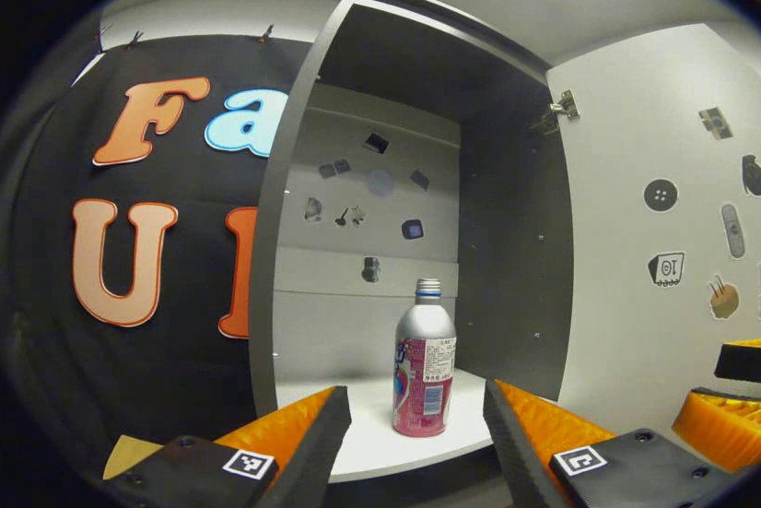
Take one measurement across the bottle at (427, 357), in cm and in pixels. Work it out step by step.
True size ~ 6.1 cm
Edge pixels: (395, 355), (454, 360)
Size in pixels = sqrt((454 - 395)**2 + (360 - 355)**2) = 59 px
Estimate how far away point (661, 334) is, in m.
0.230
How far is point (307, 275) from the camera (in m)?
0.455
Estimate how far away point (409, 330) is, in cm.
29.3
